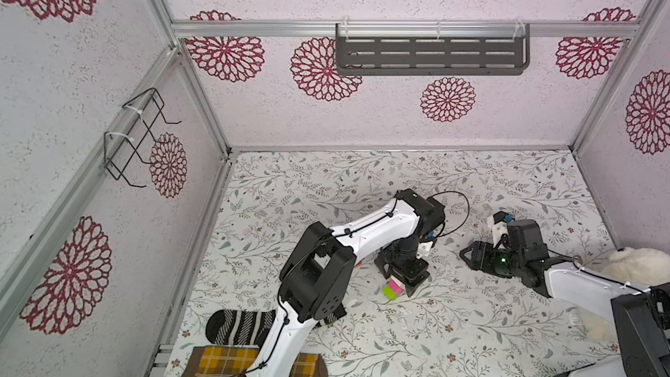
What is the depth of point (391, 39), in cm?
97.2
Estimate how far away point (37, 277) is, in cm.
56.7
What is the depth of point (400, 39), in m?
0.952
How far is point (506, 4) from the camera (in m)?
0.919
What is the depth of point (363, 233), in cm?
60.0
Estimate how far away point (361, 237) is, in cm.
59.3
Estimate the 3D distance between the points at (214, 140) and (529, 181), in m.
1.021
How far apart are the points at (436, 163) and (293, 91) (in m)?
0.496
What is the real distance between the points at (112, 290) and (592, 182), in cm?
133.5
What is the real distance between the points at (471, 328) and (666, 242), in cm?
51.1
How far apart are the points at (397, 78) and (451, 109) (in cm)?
20.9
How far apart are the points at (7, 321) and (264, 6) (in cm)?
78.0
